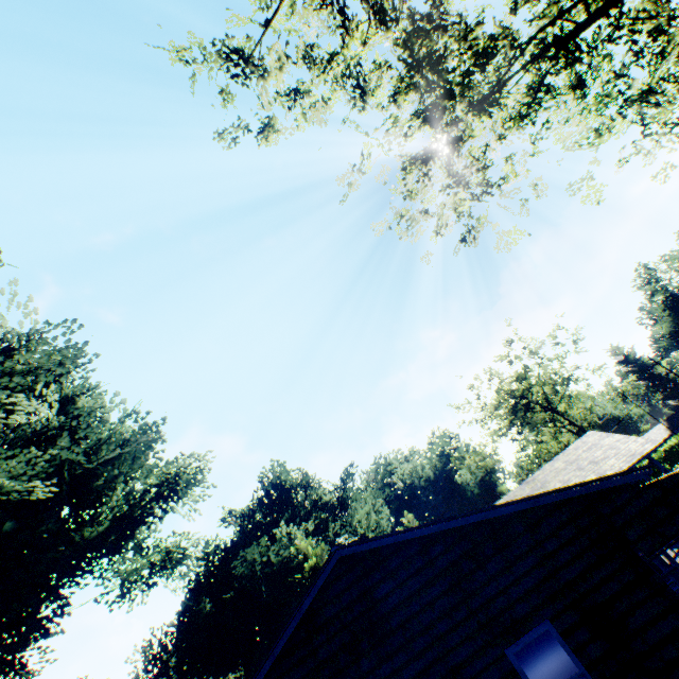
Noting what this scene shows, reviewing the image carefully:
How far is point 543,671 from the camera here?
13453 millimetres

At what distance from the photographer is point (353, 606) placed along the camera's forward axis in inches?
311

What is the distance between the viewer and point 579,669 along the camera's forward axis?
601cm

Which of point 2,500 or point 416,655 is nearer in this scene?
point 416,655

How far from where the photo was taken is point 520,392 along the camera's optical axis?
141ft

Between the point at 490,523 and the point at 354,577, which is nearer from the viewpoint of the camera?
the point at 490,523

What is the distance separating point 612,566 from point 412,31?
14.3m

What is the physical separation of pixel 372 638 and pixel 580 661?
3.93 meters

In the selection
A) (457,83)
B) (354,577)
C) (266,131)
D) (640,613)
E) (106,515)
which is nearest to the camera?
(640,613)

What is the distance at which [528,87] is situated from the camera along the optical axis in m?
13.1

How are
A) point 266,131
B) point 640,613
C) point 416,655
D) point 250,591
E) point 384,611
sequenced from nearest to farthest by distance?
point 640,613
point 416,655
point 384,611
point 266,131
point 250,591

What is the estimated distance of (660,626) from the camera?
5863 mm

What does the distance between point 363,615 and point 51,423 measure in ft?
81.6

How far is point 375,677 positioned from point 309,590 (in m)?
2.07

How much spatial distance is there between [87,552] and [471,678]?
3109 cm

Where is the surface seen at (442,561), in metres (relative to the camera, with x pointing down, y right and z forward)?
(4.96, 2.31, 7.57)

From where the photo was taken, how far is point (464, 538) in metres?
7.61

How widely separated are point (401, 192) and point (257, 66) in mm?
7099

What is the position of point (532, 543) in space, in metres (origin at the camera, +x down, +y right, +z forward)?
(4.26, 4.01, 7.07)

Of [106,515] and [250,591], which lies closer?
[106,515]

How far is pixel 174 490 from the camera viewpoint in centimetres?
2816

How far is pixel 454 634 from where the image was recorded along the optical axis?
22.7 feet

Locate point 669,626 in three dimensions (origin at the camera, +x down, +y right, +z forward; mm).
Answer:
(4920, 5666, 5820)
